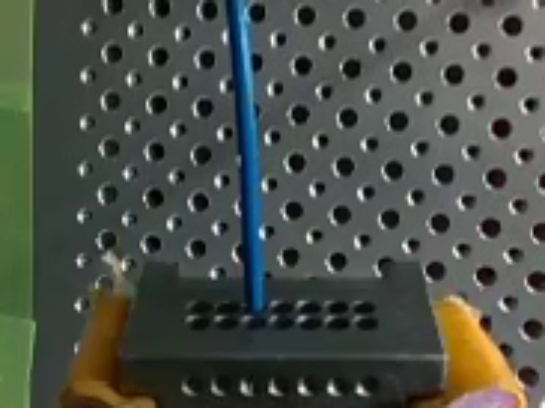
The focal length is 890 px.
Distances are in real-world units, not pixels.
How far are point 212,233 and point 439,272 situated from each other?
0.096 meters

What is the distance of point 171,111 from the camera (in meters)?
0.373

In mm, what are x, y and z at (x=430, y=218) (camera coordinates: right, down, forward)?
(64, 6, 364)

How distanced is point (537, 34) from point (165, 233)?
0.171 meters

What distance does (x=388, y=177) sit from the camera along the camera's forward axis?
36.8 centimetres

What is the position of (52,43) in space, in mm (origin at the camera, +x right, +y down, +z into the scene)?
(-93, -68, 377)

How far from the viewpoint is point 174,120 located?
14.70 inches

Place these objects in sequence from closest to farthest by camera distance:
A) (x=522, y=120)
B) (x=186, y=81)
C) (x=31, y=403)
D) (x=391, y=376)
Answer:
1. (x=391, y=376)
2. (x=522, y=120)
3. (x=186, y=81)
4. (x=31, y=403)

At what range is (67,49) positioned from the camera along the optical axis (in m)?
0.376

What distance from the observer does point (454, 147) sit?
1.170 feet

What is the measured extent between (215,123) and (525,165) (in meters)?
0.126

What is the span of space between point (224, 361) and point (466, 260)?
267 millimetres

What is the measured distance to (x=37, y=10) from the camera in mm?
376

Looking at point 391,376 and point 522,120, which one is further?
point 522,120

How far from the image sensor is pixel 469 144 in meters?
0.356

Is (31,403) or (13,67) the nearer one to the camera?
(13,67)

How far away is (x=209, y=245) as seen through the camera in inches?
14.94

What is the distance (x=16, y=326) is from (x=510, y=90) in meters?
0.235

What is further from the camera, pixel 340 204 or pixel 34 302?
pixel 34 302

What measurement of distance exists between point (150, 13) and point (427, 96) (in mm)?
118

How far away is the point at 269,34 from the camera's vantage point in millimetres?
361

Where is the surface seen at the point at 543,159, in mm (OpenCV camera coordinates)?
(106, -18, 352)

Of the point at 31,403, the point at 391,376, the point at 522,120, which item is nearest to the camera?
the point at 391,376
